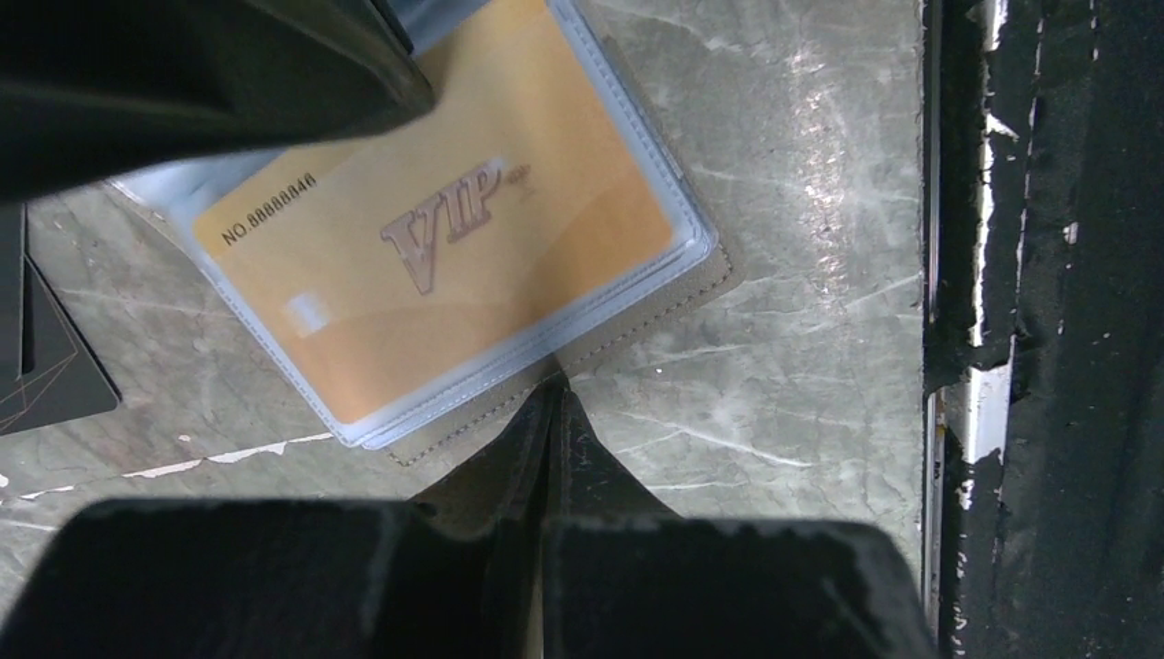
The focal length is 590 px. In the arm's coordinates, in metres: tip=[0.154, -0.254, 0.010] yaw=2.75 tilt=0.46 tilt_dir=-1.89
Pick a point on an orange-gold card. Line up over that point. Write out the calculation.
Orange-gold card: pixel (413, 250)
Spot straight below the gripper: (557, 396)
Offset right in the image: about -0.028 m
Offset up in the image: about 0.042 m
Image right, in the arm's axes = (cos(yaw), sin(yaw)) = (cos(2.75), sin(2.75)) = (-0.924, 0.382)
Image up, in the arm's axes = (-sin(yaw), cos(yaw)) = (-0.382, -0.924)
Move = offset right * image right + offset up * image up = -0.028 * (-0.924, 0.382) + 0.042 * (-0.382, -0.924) = (0.010, -0.050) m
Target = tip + move = (0.154, -0.254) + (0.010, -0.050) = (0.164, -0.304) m
Length of the move = sqrt(0.010^2 + (-0.050)^2) = 0.051 m
Lined up already (within 0.02 m)? 0.051 >= 0.02, so no
